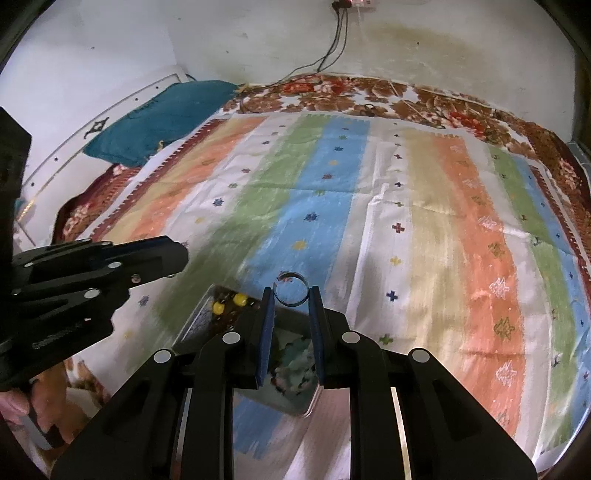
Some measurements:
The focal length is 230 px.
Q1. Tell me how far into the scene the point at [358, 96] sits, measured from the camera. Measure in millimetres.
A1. 706 millimetres.

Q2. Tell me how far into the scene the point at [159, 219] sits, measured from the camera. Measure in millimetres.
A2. 408 millimetres.

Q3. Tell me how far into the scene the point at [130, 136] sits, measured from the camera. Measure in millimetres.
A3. 609 millimetres.

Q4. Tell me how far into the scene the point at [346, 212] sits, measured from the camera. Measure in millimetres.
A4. 360 millimetres.

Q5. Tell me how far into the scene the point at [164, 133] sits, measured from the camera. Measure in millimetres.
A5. 647 millimetres.

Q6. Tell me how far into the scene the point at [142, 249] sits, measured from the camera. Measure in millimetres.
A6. 107 millimetres.

